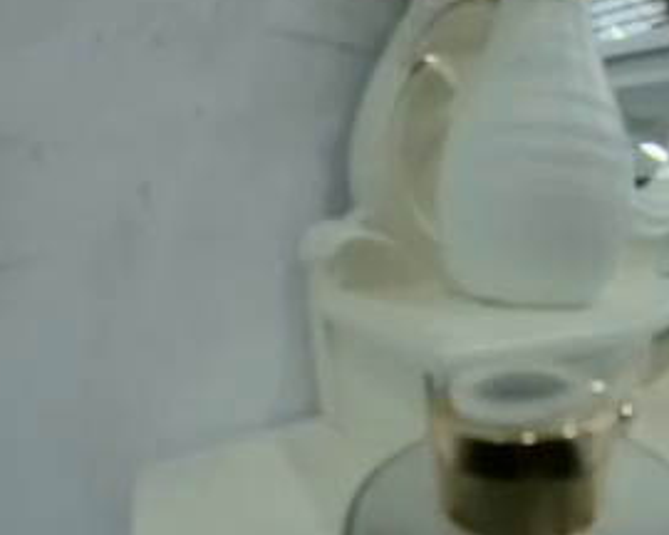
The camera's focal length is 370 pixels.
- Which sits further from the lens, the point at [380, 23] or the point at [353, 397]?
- the point at [380, 23]
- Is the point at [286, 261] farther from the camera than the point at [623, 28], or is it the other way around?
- the point at [623, 28]
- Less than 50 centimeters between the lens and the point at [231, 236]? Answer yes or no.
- yes
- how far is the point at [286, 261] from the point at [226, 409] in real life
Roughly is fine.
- 10 centimeters
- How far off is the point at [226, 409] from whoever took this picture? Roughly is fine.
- 25 centimeters
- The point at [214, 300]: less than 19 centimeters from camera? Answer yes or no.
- no
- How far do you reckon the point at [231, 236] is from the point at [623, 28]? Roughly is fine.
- 320 centimeters
